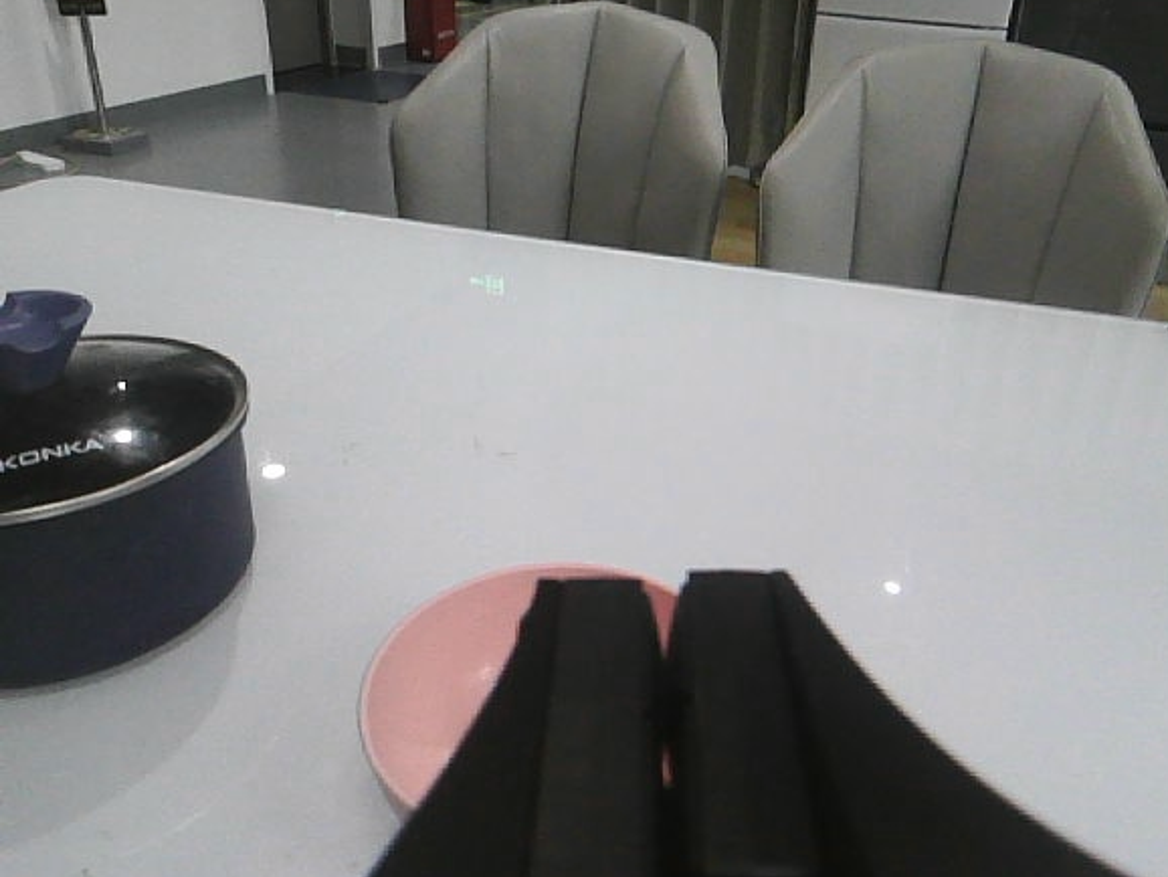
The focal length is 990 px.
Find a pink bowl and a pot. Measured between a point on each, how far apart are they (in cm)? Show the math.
Pink bowl: at (433, 669), depth: about 37.3 cm
Pot: at (128, 534), depth: about 39.5 cm
Difference in the image plane: about 13.3 cm
Depth difference = 39.5 - 37.3 = 2.2 cm
Total distance = sqrt(difference in the image plane^2 + depth difference^2) = sqrt(13.3^2 + 2.2^2) = 13.5 cm
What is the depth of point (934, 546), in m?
0.544
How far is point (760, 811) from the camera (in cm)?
7.6
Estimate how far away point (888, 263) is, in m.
1.358
